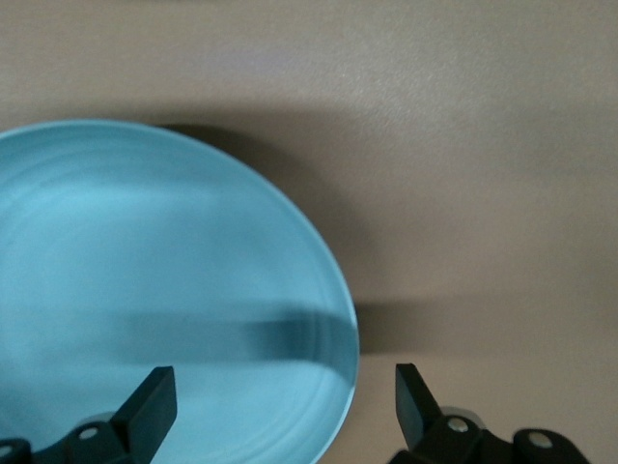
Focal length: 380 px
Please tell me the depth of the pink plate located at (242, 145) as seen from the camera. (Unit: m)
Pink plate not found
how far away is the spot at pixel (317, 334) from the camera in this shot
(Unit: m)
Approximately 0.172 metres
Is a blue plate visible? True or false?
True
Please tell me the depth of the spot at pixel (255, 138) as seen from the camera. (Unit: m)
Approximately 0.153 metres
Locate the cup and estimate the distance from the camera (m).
No cup in view
